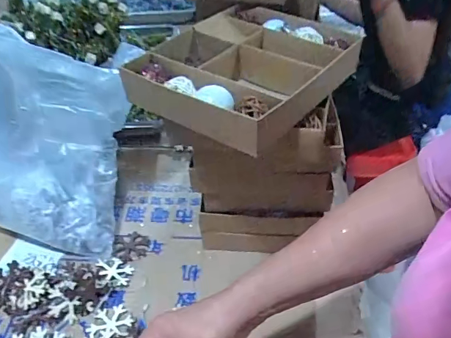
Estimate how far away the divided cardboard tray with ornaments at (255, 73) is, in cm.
45.4
